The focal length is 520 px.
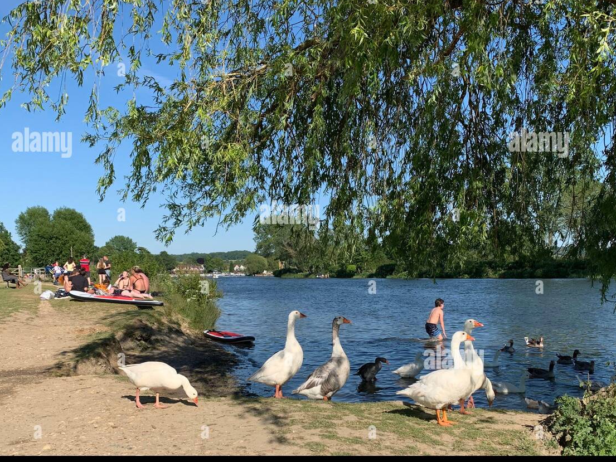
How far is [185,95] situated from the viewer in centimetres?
790

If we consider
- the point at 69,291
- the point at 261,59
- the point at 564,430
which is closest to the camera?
the point at 564,430

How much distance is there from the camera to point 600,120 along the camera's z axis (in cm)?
636

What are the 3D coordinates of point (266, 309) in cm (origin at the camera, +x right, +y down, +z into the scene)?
(-350, 652, 4299)

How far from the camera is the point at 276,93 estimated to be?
801 centimetres

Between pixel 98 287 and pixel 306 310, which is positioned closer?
pixel 98 287

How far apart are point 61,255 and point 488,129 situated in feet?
257

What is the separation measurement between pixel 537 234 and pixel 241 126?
16.7 feet

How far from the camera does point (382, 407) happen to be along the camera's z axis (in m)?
9.51

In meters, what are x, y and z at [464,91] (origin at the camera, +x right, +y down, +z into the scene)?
(2.23, -2.00, 7.55)

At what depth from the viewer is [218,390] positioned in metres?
12.8

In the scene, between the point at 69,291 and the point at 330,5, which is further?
the point at 69,291

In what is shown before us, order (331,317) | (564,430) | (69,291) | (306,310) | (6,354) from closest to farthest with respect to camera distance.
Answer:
1. (564,430)
2. (6,354)
3. (69,291)
4. (331,317)
5. (306,310)

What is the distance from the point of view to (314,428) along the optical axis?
7233mm

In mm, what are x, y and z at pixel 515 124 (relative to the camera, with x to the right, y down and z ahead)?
(3388, -1735, 8612)

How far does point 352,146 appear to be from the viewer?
818 cm

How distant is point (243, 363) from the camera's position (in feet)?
57.8

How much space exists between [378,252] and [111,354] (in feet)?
32.6

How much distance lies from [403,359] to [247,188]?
12.6 metres

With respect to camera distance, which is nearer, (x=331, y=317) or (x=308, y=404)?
(x=308, y=404)

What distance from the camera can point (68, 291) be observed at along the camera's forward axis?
2434 cm

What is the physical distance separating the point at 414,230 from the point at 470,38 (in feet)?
8.28
